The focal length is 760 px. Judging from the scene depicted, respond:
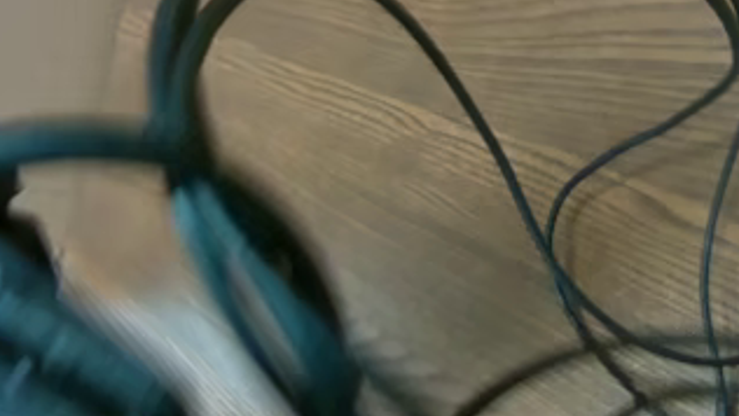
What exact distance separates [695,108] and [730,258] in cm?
8.4

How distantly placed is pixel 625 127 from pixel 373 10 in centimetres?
24.7

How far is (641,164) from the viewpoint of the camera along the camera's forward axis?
41.7cm

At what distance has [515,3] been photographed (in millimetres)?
496

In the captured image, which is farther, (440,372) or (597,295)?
(440,372)

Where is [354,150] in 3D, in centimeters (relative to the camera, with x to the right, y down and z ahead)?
(-1.0, -4.4, 59.6)

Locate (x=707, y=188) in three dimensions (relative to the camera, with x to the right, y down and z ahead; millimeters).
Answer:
(181, -11, 387)

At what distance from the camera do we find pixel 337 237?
1.967 ft

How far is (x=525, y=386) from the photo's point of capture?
45.8cm

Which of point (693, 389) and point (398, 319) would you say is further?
point (398, 319)

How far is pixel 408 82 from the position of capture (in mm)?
560

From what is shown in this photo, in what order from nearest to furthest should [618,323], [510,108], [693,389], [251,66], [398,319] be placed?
1. [693,389]
2. [618,323]
3. [510,108]
4. [398,319]
5. [251,66]

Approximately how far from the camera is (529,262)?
0.466 meters

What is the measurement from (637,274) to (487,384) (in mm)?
126

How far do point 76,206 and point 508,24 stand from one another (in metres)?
0.627

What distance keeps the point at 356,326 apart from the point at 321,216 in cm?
9.6

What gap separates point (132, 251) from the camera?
0.832 meters

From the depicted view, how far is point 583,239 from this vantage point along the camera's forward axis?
1.443 feet

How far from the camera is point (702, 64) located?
0.397 meters

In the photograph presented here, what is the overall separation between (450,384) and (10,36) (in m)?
0.634

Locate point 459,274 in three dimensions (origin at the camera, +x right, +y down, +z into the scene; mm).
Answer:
(61, 45, 506)

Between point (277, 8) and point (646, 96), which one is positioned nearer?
point (646, 96)

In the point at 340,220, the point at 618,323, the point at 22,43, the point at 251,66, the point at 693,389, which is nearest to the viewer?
the point at 693,389
